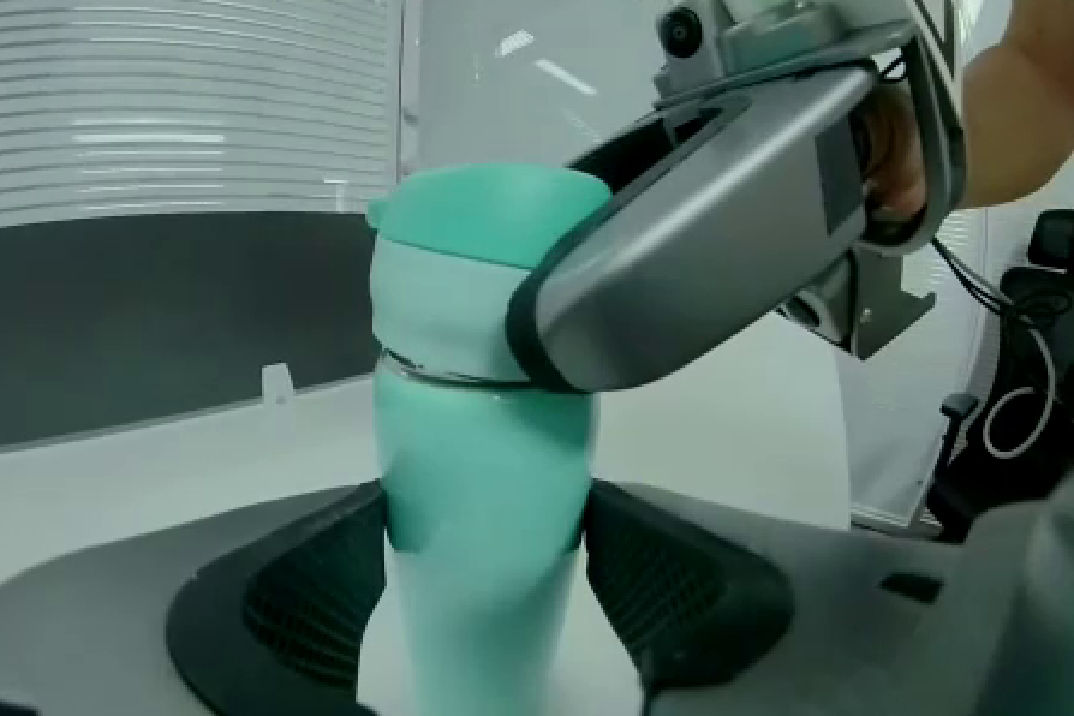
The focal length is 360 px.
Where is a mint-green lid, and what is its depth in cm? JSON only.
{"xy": [484, 212], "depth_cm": 6.5}
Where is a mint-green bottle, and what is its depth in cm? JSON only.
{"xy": [484, 460], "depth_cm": 7.2}
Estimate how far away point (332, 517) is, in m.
0.07
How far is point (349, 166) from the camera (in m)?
0.51
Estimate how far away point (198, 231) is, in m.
0.35
